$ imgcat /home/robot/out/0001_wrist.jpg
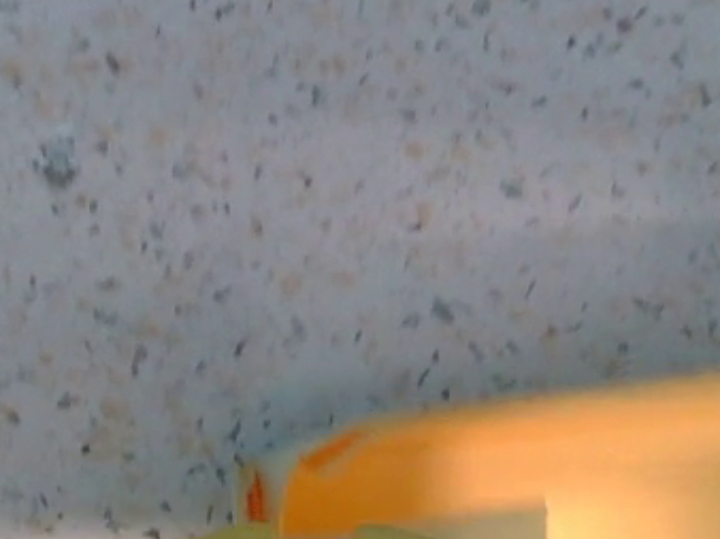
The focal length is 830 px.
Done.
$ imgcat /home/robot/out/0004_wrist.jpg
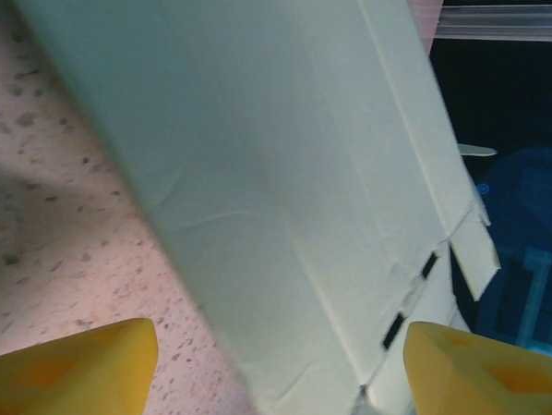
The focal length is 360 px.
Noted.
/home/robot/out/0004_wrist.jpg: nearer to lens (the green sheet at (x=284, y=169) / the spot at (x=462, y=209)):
The green sheet at (x=284, y=169).
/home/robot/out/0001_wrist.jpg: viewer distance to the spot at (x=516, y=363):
6.1 inches.
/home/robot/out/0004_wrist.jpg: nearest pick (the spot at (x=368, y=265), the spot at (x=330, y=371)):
The spot at (x=330, y=371).
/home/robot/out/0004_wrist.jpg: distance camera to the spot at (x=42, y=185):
3.6 inches.
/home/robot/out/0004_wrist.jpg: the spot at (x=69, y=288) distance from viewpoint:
4.2 inches.
